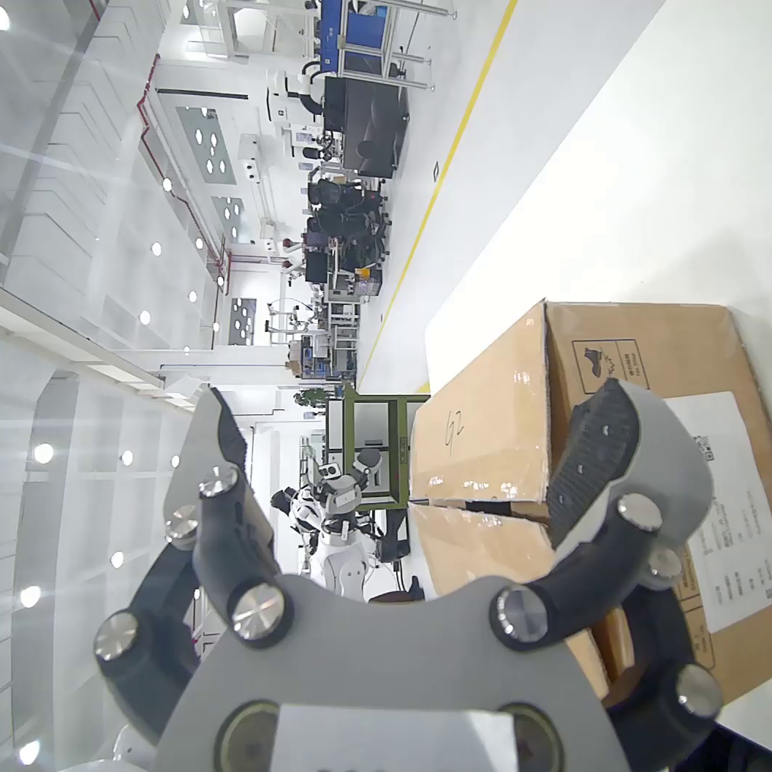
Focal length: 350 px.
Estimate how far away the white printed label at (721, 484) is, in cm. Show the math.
Real size ≈ 13.7 cm
Opposite edges: (702, 394), (749, 616)
Size in the image = √((749 − 702)² + (616 − 394)²) = 227 px
Depth = focal length × real size ÷ size in the image = 350 × 13.7 ÷ 227 = 21.1 cm
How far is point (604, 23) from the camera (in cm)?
115.5
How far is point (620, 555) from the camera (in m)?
0.06
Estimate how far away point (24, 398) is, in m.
3.52
